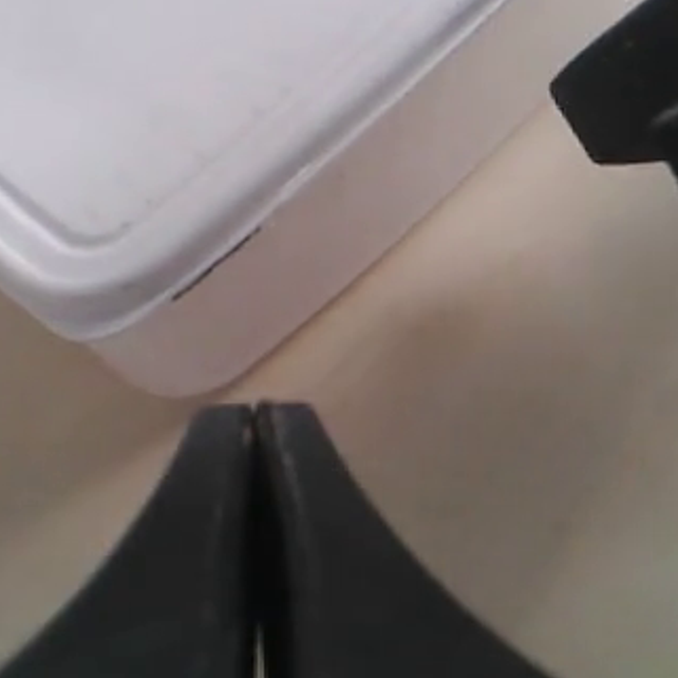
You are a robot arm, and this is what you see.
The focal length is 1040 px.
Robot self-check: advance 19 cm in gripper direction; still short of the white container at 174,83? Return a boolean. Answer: false
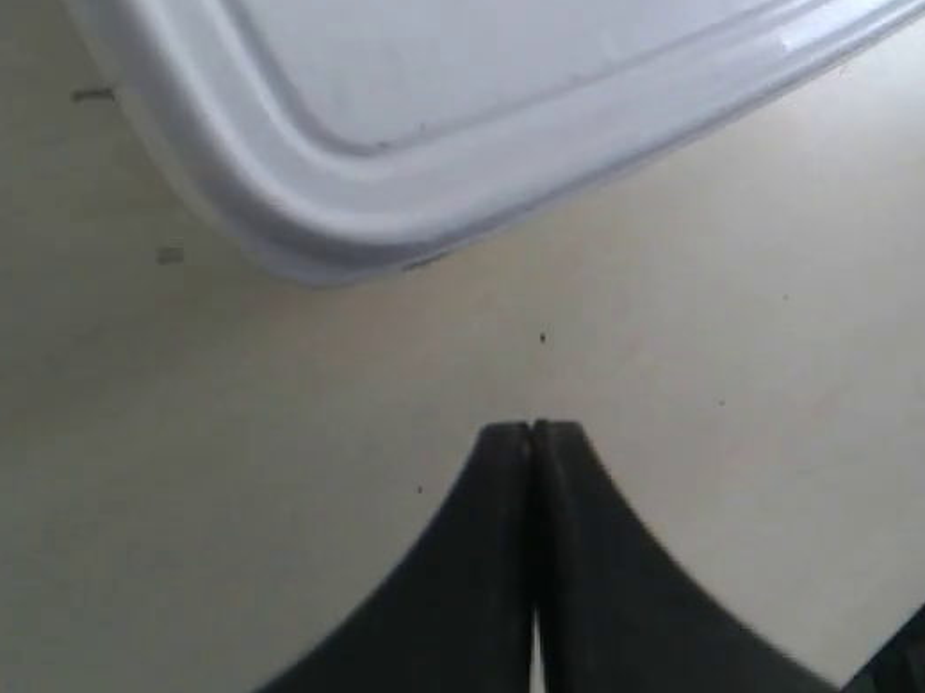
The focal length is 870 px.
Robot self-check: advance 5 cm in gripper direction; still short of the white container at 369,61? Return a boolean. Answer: false
